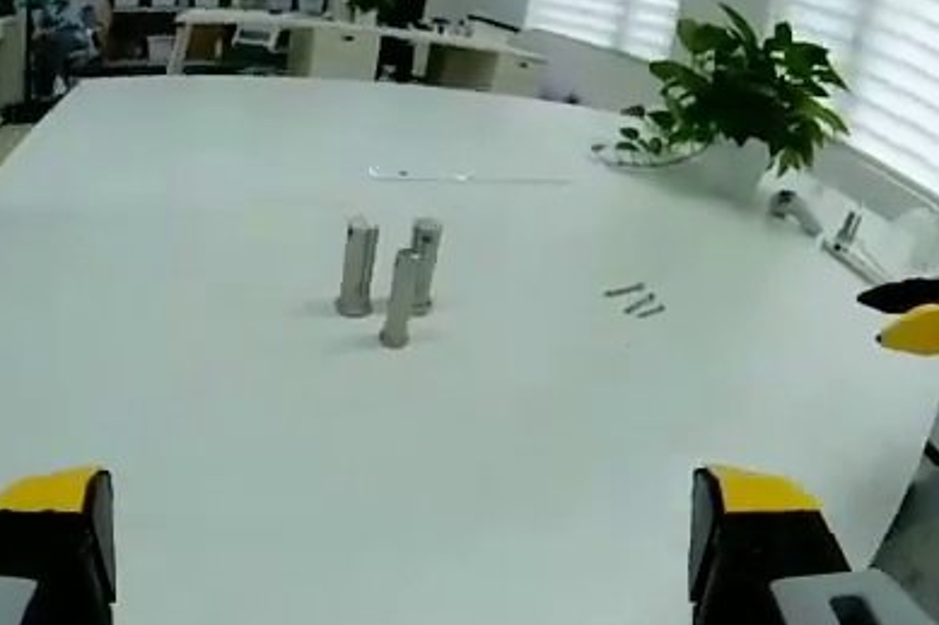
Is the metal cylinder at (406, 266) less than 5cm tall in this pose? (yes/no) Yes.
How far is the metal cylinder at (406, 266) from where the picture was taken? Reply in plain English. Close to 27.3cm.
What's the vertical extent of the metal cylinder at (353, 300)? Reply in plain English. It stands 3.9cm high.
